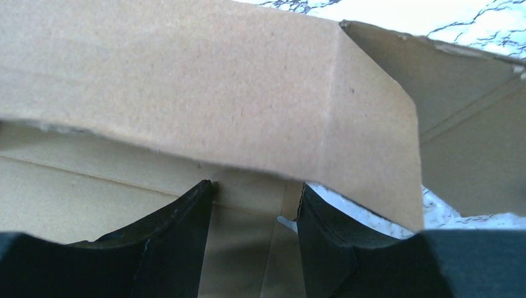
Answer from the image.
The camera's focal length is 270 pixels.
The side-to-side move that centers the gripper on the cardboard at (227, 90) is 0.002 meters left.
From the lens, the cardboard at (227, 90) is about 0.066 meters away.
